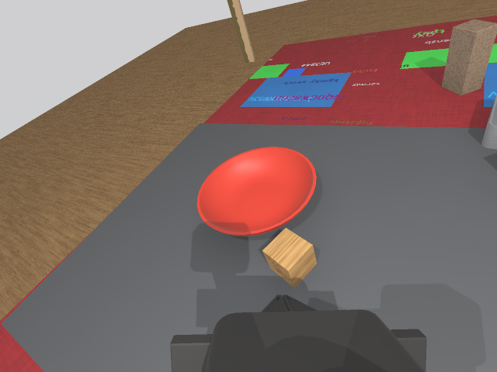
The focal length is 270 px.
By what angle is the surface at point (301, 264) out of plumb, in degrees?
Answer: 0
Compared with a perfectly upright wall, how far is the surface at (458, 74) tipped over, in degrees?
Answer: 0
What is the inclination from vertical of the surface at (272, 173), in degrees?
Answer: 63
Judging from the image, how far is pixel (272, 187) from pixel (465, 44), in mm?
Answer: 281
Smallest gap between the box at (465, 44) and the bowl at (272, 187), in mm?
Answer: 228
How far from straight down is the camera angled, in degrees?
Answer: 50
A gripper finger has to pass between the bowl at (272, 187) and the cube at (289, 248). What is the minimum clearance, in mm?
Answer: 5
